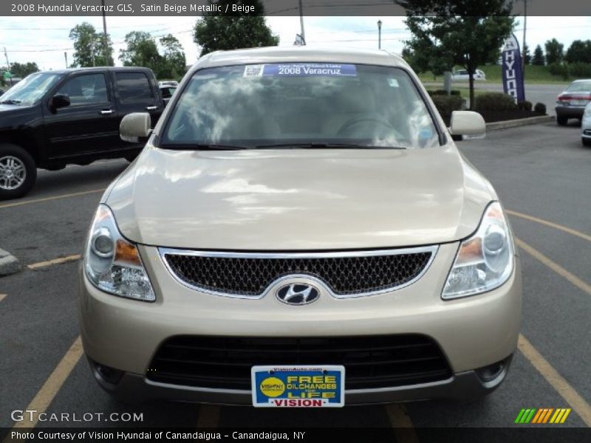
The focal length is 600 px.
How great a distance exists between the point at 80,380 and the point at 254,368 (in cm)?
144

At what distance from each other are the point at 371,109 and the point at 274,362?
6.32ft

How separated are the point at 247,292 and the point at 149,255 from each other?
0.42 meters

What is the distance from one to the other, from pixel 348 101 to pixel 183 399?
213cm

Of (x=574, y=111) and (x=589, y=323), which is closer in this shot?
(x=589, y=323)

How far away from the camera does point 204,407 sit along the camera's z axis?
296 centimetres

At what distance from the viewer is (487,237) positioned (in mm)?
2492

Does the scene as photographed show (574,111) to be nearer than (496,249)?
No

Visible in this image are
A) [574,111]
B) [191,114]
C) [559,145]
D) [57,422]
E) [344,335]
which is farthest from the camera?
[574,111]

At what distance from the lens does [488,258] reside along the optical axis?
2459 millimetres

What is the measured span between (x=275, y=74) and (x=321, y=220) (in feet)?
5.70

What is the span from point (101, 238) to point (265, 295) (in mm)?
801

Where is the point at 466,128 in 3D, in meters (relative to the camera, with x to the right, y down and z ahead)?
(1.14, -0.62, 3.99)

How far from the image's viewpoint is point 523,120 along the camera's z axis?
19.8 meters

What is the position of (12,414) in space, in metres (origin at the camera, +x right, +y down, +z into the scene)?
(-1.37, 0.94, 2.91)

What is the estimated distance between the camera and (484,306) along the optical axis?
2.32 m

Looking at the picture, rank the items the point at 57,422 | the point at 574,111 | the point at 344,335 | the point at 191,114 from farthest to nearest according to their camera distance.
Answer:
1. the point at 574,111
2. the point at 191,114
3. the point at 57,422
4. the point at 344,335

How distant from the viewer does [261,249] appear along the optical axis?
2.28 meters

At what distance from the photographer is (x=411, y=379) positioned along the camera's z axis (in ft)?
7.46

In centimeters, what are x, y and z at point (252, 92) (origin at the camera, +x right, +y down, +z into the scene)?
(-27, -80, 374)

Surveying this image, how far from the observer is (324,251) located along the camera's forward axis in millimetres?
2283

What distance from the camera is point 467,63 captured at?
19.7m

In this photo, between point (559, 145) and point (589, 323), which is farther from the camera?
point (559, 145)
